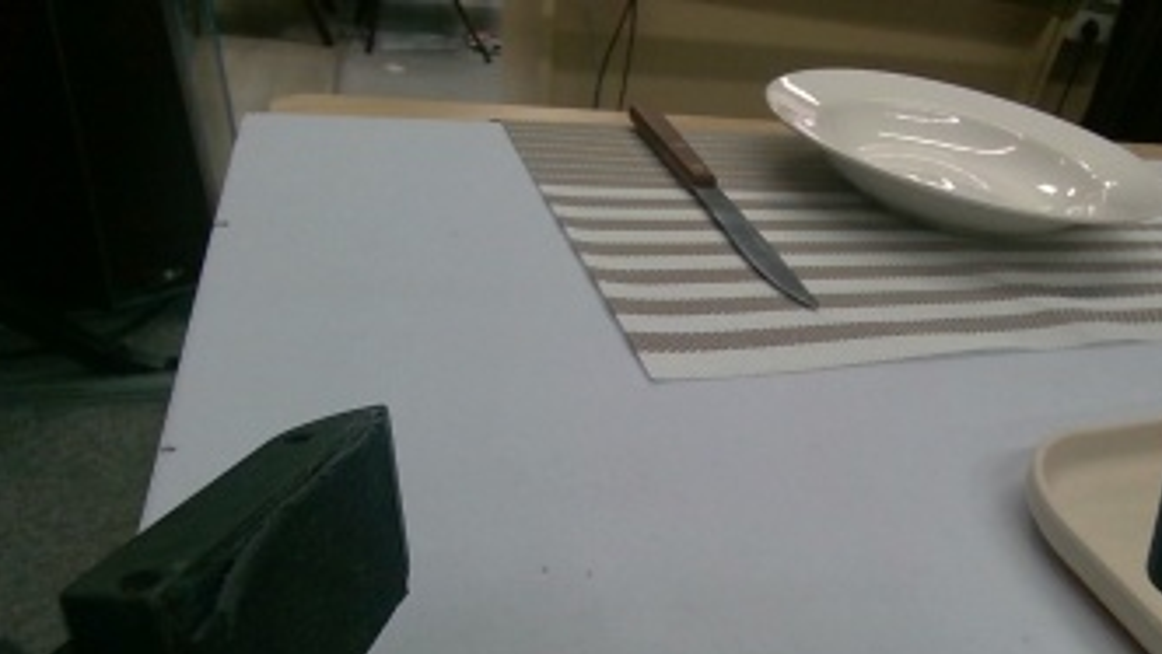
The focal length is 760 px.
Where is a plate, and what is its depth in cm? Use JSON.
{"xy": [971, 162], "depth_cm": 44.3}
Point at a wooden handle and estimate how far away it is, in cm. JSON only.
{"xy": [656, 131], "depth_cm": 39.9}
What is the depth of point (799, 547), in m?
0.189
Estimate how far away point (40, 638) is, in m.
0.827
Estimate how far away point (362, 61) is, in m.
2.594
